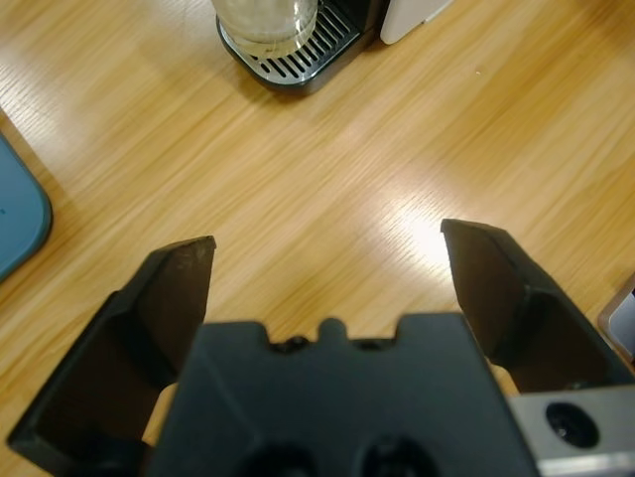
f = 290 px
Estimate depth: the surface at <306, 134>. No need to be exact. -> The z-distance from the camera to the surface at <306, 134> is 23 cm.
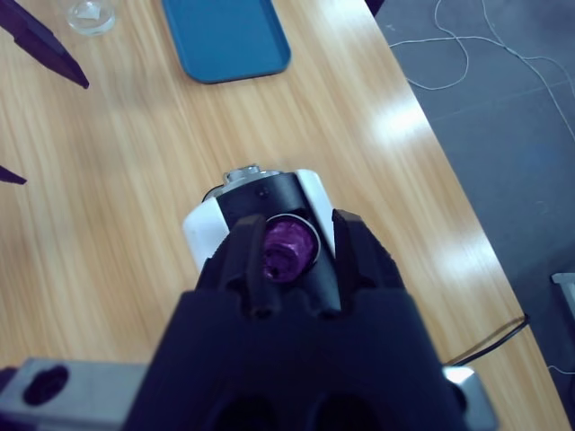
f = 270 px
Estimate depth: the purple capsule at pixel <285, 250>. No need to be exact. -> The z-distance from the camera to the purple capsule at pixel <285, 250> is 14 cm.
